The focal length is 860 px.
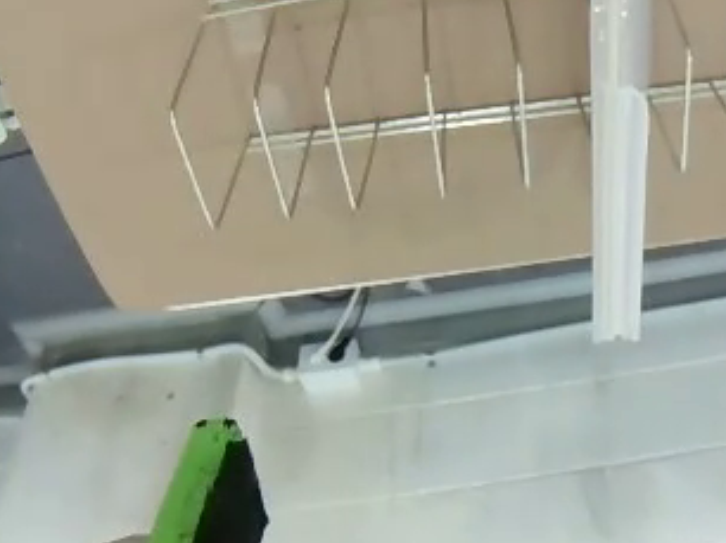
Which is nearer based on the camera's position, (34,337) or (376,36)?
(376,36)

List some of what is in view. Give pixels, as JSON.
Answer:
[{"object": "wire rack", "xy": [425, 69]}]

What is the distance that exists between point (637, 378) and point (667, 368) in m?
0.07

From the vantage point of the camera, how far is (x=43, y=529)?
1.76m

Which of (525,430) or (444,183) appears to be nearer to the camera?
(444,183)

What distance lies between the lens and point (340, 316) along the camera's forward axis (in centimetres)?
186.6

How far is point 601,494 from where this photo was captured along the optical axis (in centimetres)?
149.5

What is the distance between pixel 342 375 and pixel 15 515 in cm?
82.5

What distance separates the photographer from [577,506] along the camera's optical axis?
4.879 ft

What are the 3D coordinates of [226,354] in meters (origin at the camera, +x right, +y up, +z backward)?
(-0.316, -0.190, -1.966)

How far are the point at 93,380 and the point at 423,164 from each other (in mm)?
1732

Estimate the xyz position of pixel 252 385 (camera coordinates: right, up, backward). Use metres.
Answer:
(-0.250, -0.253, -1.910)

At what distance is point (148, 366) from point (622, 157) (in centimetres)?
184.7

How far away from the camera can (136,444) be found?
185.5 cm

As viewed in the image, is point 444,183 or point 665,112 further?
point 444,183

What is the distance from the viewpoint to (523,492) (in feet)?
5.07

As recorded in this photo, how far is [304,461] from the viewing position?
1.72 m

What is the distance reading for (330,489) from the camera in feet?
5.43
